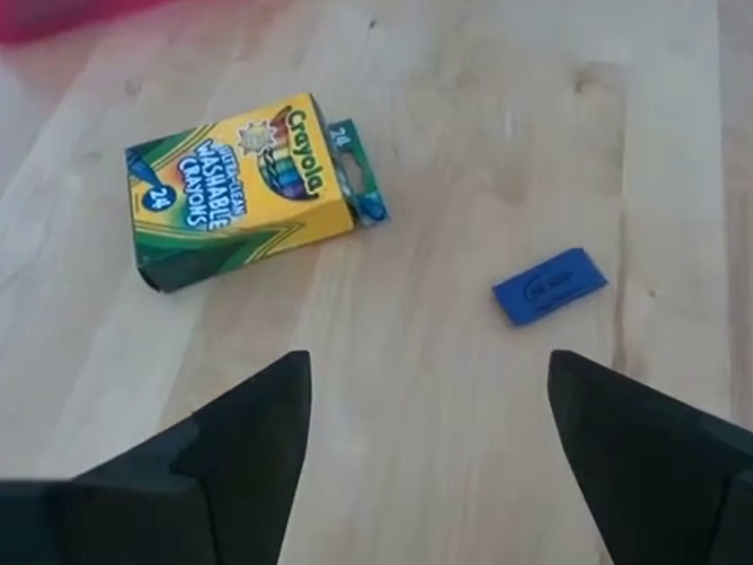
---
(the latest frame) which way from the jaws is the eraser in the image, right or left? Right.
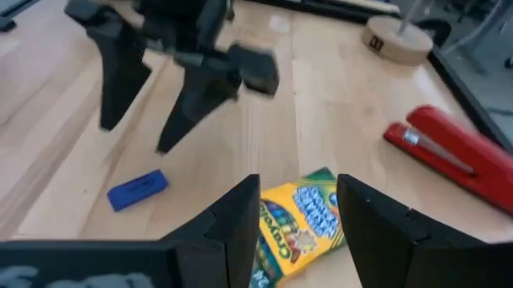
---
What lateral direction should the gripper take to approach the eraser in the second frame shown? Left.
